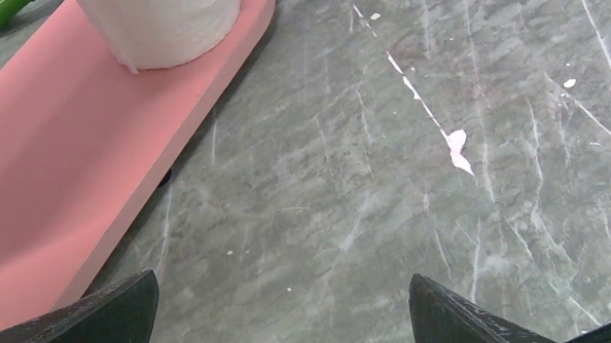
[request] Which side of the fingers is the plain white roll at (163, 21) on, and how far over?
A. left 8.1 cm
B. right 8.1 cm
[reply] A
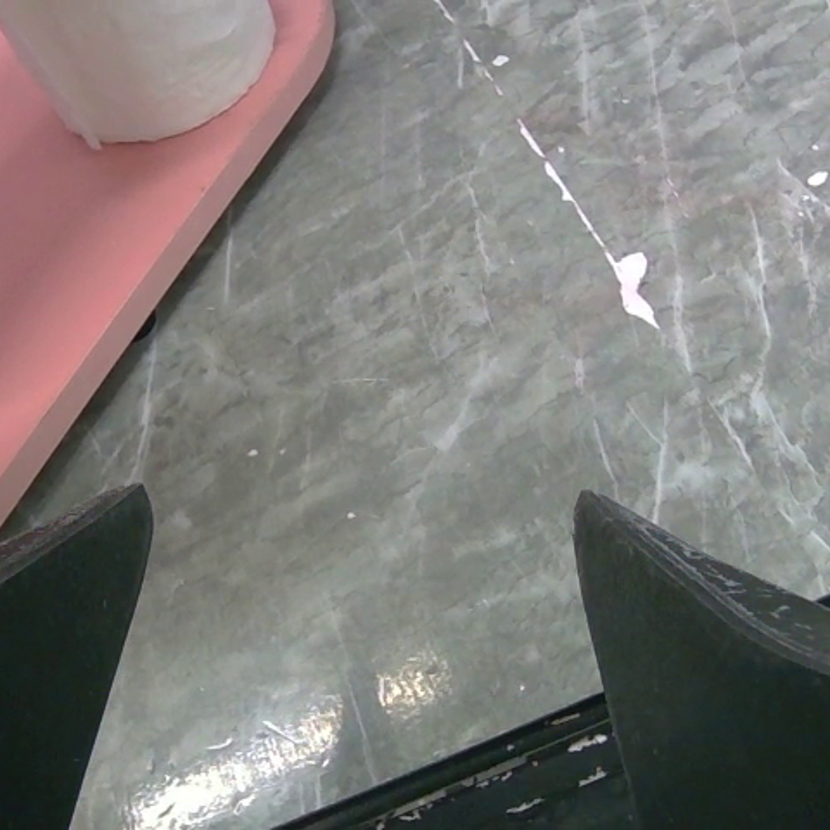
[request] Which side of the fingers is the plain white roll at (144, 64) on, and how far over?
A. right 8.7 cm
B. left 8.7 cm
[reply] B
